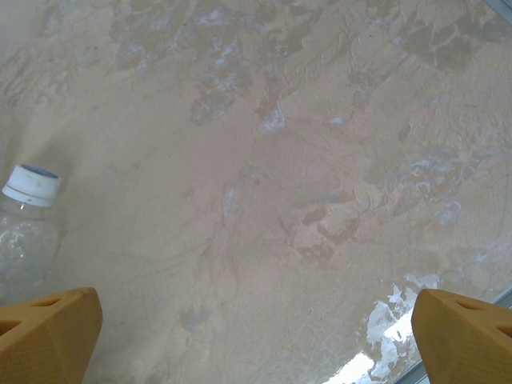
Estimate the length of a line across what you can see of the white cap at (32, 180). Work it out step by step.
Physical span ~ 2.6 cm
Edge pixels: (25, 202), (37, 167)
Span in the image = sqrt((37 - 25)**2 + (202 - 167)**2) = 37 px
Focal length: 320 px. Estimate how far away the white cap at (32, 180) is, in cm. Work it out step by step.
Depth = focal length * physical span / span in the image = 320 * 2.6 / 37 = 22.5 cm
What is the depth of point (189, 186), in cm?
24.6
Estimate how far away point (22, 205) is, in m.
0.214
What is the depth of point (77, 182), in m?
0.257
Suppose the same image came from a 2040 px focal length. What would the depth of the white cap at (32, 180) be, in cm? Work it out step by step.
Depth = focal length * physical span / span in the image = 2040 * 2.6 / 37 = 143.4 cm
